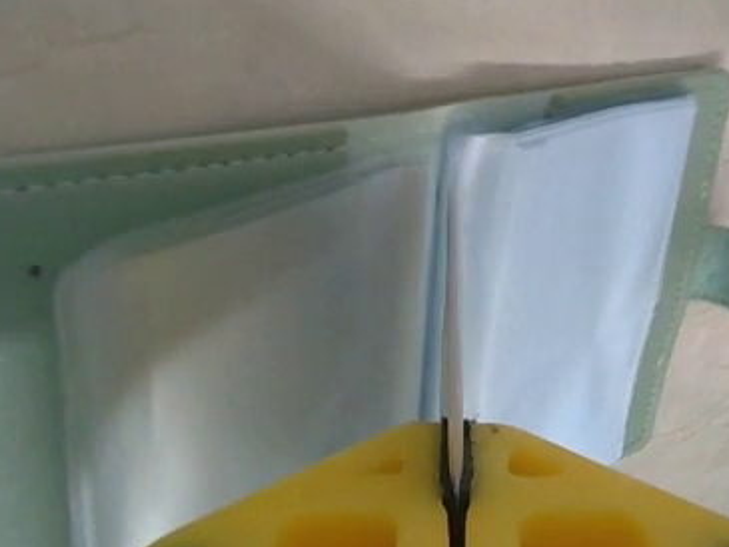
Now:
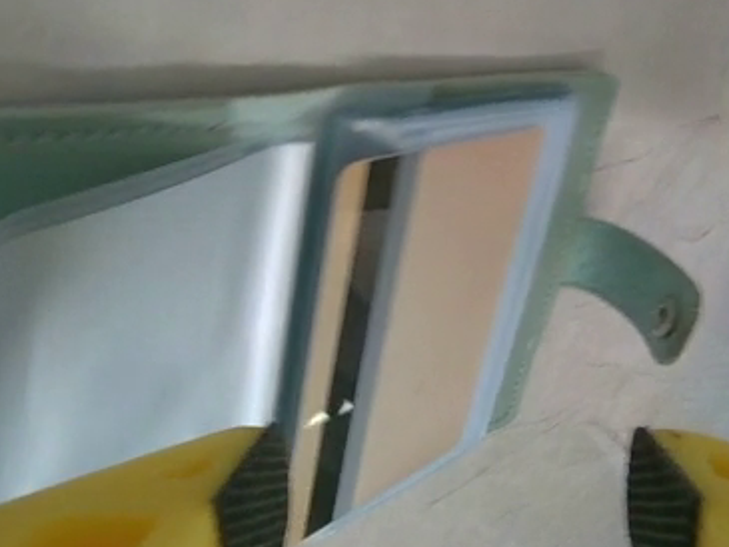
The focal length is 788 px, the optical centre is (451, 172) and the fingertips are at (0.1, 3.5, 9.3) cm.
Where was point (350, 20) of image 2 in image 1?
[422, 52]
